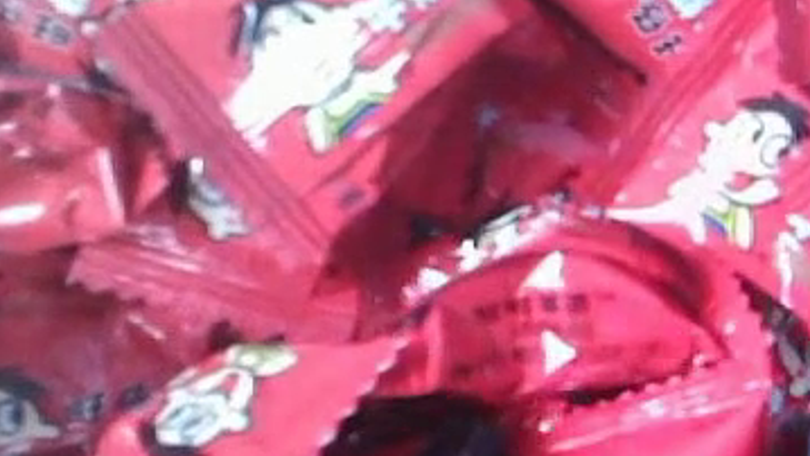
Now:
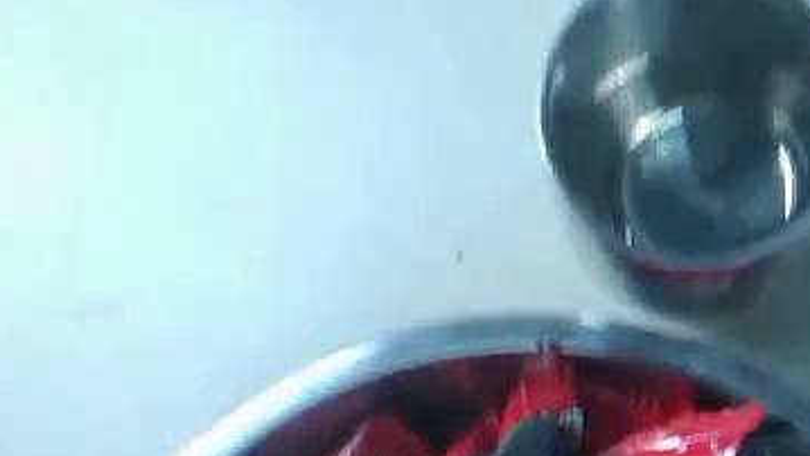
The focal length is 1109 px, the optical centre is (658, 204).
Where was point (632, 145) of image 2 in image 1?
out of view
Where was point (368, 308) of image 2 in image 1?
out of view
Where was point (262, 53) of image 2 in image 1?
out of view
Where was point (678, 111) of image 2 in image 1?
out of view
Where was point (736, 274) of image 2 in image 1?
out of view
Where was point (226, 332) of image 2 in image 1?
out of view
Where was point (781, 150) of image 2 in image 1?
out of view
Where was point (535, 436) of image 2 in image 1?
on the gripper
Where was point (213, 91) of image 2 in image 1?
out of view
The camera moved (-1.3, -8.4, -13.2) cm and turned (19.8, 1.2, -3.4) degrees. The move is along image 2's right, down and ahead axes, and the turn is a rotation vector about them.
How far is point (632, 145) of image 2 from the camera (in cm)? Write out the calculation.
Match in image 1: out of view, so can't triangulate
Estimated depth ≈ 29.0 cm
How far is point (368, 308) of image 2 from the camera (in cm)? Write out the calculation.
Match in image 1: out of view, so can't triangulate
Estimated depth ≈ 30.2 cm
